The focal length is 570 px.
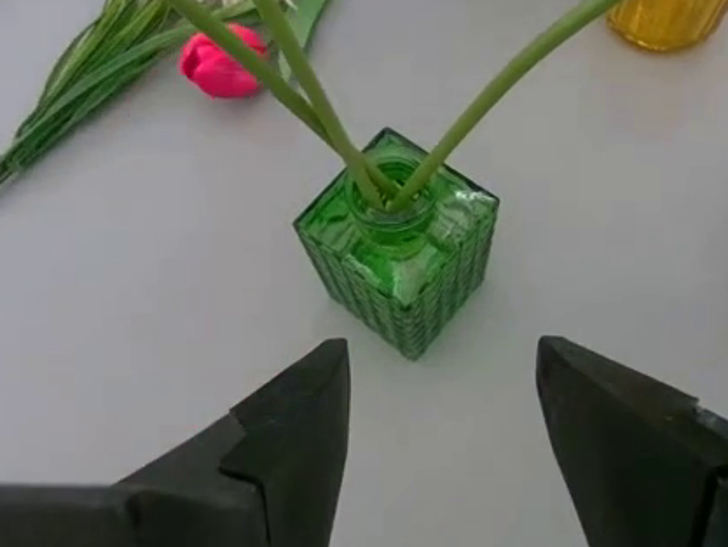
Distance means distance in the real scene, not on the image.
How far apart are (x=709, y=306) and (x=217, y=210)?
0.230 m

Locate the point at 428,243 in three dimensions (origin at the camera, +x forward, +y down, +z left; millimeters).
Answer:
(186, -10, -21)

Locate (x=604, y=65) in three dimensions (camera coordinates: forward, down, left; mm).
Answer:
(288, -109, -126)

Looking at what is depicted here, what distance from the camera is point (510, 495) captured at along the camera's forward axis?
0.218 metres

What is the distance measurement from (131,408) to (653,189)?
0.256m

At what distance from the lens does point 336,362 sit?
93 millimetres

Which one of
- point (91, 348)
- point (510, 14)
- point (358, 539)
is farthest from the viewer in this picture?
point (510, 14)

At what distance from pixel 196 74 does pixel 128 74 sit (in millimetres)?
45

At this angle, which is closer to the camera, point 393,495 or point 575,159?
point 393,495

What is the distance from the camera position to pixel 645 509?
0.068m

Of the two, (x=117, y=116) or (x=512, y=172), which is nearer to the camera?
(x=512, y=172)

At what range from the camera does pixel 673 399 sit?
75mm

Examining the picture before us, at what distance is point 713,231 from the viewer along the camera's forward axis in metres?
0.248

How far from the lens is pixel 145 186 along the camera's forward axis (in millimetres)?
292

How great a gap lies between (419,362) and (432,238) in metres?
0.075

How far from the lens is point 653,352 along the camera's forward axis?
23.2 cm

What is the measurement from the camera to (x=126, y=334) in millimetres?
261

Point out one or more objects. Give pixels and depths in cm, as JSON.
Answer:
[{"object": "green vase", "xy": [397, 243], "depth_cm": 18.6}]
